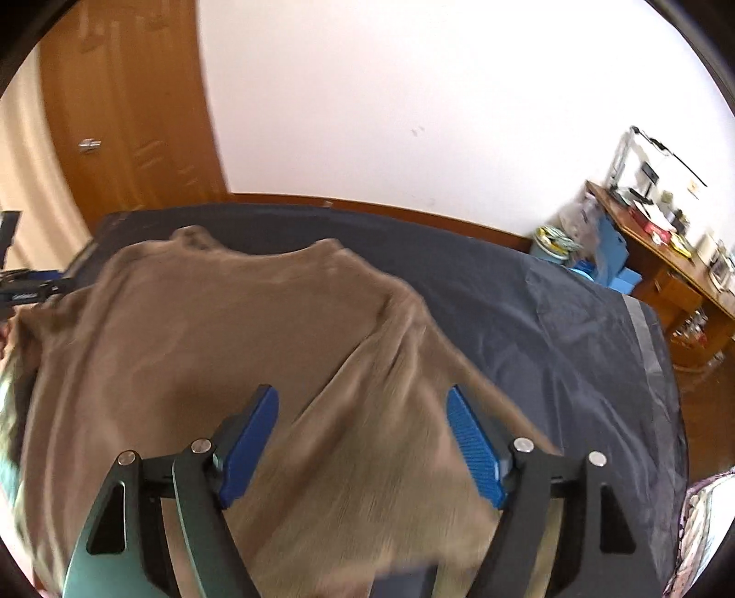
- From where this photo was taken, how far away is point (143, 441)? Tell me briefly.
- Estimated at 6.4 inches.
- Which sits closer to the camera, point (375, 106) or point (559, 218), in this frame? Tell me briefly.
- Point (375, 106) is nearer the lens.
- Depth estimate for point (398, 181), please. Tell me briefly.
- Maybe 51.7 inches.
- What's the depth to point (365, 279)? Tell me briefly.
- Close to 10.6 inches.
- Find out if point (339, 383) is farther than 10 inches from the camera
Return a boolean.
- false
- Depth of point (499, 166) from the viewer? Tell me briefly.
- Its depth is about 43.5 inches.
